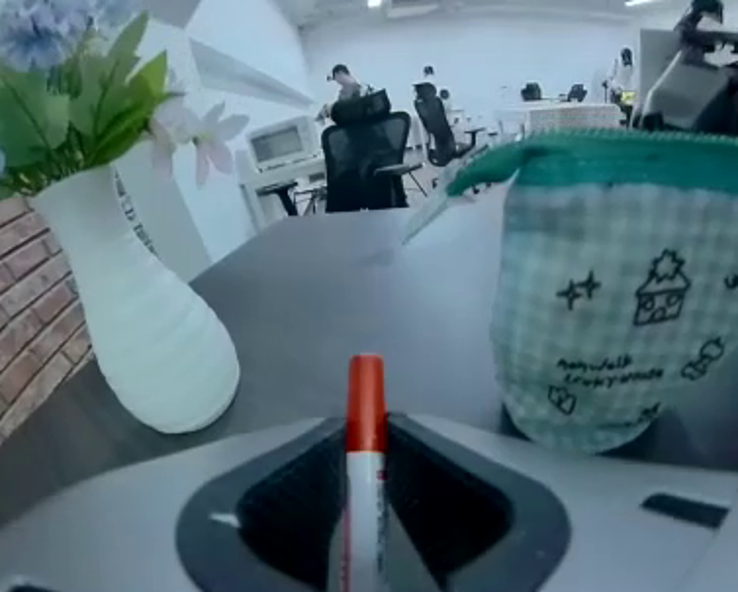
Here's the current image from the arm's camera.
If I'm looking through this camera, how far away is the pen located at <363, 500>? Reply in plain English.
Measured from the camera, the pen located at <363, 500> is 9.4 centimetres away.
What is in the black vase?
The vase is white; it holds flowers.
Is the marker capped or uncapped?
Capped
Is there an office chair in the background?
Yes, there is a black office chair behind the table.
